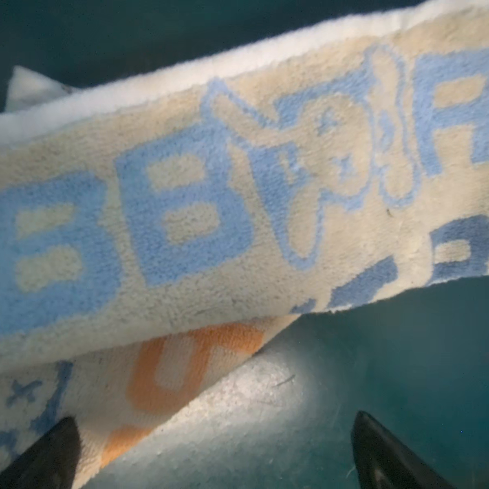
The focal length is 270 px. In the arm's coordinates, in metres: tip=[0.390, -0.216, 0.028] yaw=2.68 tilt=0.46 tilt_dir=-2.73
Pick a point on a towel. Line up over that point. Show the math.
Towel: pixel (349, 161)
Where the gripper would land: (199, 386)
Gap right in the image: about 0.058 m
Gap up in the image: about 0.083 m
Image right, in the arm's axes = (cos(yaw), sin(yaw)) = (cos(2.68), sin(2.68)) = (-0.895, 0.445)
Image up, in the arm's axes = (-sin(yaw), cos(yaw)) = (-0.445, -0.895)
Move = gap right * image right + gap up * image up = 0.058 * (-0.895, 0.445) + 0.083 * (-0.445, -0.895) = (-0.089, -0.048) m
New position = tip + move = (0.390, -0.216) + (-0.089, -0.048) = (0.301, -0.264) m
Distance to move = sqrt((-0.089)^2 + (-0.048)^2) = 0.101 m
Lined up before the move (within 0.02 m)? 0.101 >= 0.02, so no
